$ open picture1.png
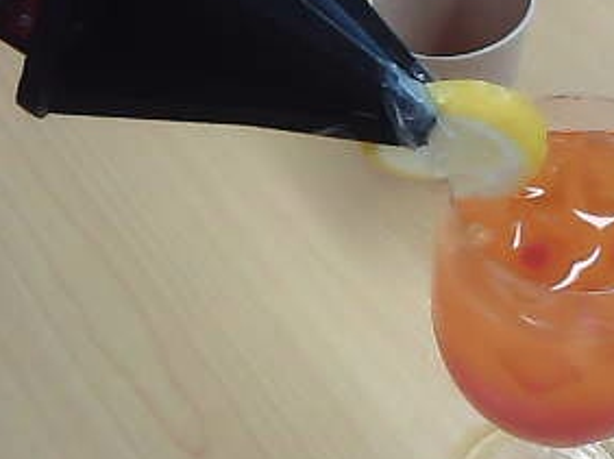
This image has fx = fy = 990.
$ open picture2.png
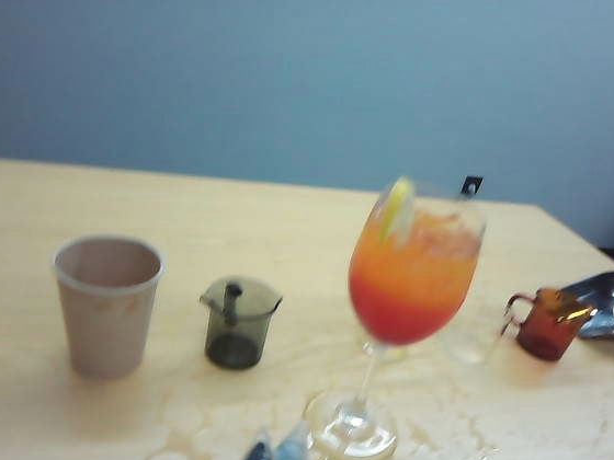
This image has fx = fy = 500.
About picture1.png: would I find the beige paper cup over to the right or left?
Right.
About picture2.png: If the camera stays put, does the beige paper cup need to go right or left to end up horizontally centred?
Right.
